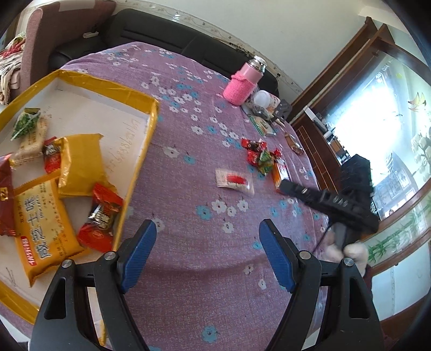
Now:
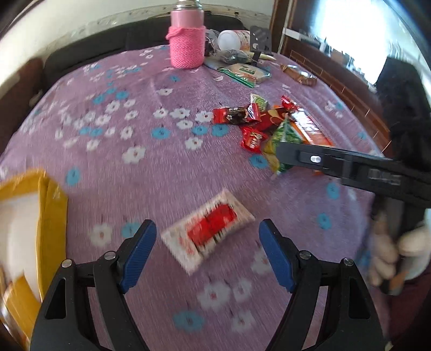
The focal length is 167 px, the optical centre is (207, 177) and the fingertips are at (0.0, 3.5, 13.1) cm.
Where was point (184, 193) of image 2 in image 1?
[217, 161]
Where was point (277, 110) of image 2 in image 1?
[270, 153]
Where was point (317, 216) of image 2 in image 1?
[271, 207]
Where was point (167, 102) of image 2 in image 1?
[218, 116]
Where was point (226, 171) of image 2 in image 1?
[236, 164]
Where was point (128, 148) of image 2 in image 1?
[195, 126]
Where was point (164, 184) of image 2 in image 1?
[209, 151]
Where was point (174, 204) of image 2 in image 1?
[212, 161]
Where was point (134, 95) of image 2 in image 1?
[201, 100]
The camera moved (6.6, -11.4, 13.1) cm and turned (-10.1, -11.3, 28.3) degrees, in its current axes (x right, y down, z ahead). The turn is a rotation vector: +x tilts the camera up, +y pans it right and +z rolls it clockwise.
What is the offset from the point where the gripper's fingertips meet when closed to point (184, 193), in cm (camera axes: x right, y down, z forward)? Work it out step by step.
Same point in image 1: (217, 161)
Lens distortion: small
Corrected for the turn = (217, 161) rotated by (10.1, 11.3, -28.3) degrees = (234, 119)
Shift in y = 119 − 193 = -74 px
Pixels from centre = 119 − 177 = -58 px
Depth = (focal length × move down − pixels from centre × move ahead) / shift = (167 × (-11.4) − (-58) × 13.1) / (-74) = (-1903.8 − (-759.8)) / (-74) = -1144 / (-74) = 15.5 cm
Right of the camera = (x − centre x) × depth / focal length = (184 − 207) × 15.5 / 167 = -2.1 cm
Down from the camera = (y − centre y) × depth / focal length = (193 − 177) × 15.5 / 167 = 1.5 cm
Offset = (right, down, depth) − fingertips = (-2.1, 1.5, 15.5) − (0.0, 3.5, 13.1) = (-2.1, -2.0, 2.4) cm
Between the fingers? no
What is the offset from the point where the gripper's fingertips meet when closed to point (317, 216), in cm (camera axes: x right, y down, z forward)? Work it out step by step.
Same point in image 1: (271, 207)
Lens distortion: too large to triangulate
Depth by eye ≈ 14.6 cm
Right of the camera ≈ 11.7 cm
Down from the camera ≈ 4.2 cm
Offset = (right, down, depth) − fingertips = (11.7, 4.2, 14.6) − (0.0, 3.5, 13.1) = (11.7, 0.7, 1.5) cm
Between the fingers? no
